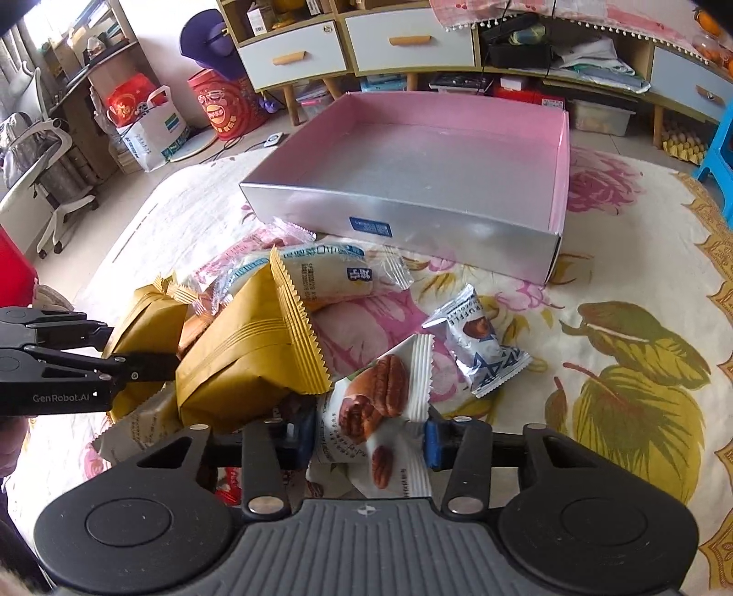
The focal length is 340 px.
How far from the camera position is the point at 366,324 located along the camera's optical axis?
8.38 inches

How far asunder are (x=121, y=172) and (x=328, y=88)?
5.092 ft

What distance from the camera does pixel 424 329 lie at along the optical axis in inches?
7.81

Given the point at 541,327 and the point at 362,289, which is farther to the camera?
the point at 362,289

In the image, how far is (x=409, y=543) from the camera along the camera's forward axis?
0.047 metres

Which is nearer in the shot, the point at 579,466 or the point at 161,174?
the point at 579,466

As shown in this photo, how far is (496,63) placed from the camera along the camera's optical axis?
2.345 feet

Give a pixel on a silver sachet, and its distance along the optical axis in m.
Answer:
(481, 344), 0.173 m

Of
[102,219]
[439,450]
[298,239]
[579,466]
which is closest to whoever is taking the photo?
[579,466]

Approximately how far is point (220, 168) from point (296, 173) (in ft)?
0.542

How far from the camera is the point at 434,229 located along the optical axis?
205mm

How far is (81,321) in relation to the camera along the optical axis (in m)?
0.193

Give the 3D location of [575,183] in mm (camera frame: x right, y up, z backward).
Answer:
(189, 128, -248)

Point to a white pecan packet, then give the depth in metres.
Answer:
[380, 413], 0.111 metres

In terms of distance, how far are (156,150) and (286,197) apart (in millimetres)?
1612

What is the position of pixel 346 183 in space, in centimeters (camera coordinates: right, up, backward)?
(-2.0, 13.3, -30.1)

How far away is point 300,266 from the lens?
0.678 ft

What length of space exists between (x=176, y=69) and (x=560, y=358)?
1915 millimetres

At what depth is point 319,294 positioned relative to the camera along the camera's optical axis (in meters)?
0.212
